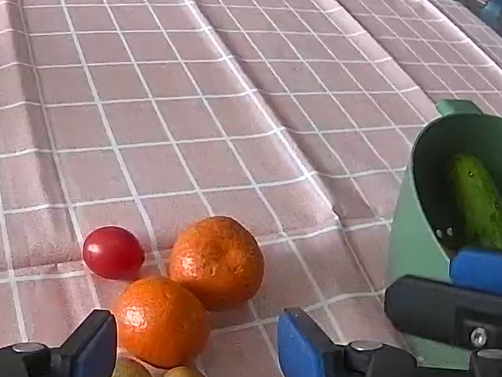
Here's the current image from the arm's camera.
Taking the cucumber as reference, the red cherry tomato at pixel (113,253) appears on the left side in the photo.
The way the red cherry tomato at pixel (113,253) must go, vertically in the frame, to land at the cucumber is up.
